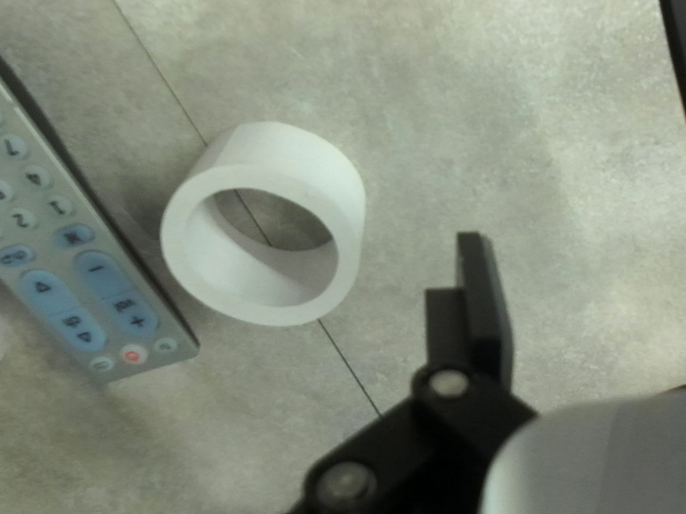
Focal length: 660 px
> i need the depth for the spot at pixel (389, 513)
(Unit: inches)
around 3.9 inches
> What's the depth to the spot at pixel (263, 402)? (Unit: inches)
around 12.6 inches
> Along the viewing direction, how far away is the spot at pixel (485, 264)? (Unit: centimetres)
around 13.3 centimetres
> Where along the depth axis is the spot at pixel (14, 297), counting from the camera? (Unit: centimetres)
around 29.7 centimetres
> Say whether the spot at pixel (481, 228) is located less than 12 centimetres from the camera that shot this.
no
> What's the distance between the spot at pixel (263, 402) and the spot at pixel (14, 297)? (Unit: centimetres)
around 11.2 centimetres
